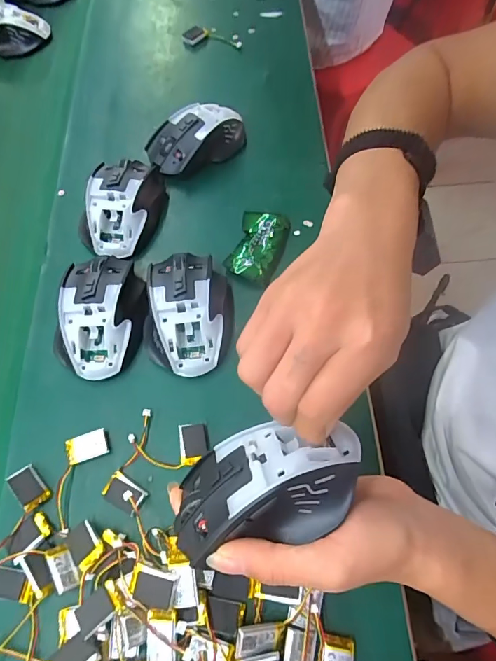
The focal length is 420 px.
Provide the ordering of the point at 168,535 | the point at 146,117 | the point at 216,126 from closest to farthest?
the point at 168,535, the point at 216,126, the point at 146,117

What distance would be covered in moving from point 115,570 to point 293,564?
0.15 m

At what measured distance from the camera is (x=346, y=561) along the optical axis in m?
0.20

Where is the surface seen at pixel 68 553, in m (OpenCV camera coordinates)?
(-0.128, 0.160, 0.302)

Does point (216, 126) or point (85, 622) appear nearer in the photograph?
point (85, 622)

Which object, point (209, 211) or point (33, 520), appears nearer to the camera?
point (33, 520)

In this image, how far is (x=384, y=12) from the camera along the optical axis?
917 millimetres

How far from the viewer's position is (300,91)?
546mm

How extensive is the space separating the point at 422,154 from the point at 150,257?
26.0 centimetres

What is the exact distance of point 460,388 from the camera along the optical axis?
40.2 centimetres

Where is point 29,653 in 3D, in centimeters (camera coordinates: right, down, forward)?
(-14.5, 21.5, 28.1)

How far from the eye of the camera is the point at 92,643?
0.907 feet

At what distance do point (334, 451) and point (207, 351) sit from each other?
16.3 cm

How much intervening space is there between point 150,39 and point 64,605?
672 mm

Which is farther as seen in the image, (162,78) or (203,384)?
(162,78)

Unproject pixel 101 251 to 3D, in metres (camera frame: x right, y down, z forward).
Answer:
(-0.144, -0.078, 0.415)

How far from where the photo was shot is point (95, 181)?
42.1 centimetres

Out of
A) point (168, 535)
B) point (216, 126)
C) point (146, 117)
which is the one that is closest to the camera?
point (168, 535)

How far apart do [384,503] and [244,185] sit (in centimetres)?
36.5

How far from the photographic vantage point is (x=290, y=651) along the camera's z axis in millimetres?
273

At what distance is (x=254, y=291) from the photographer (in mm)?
403

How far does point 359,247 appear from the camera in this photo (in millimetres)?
221

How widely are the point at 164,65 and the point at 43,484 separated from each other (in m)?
0.52
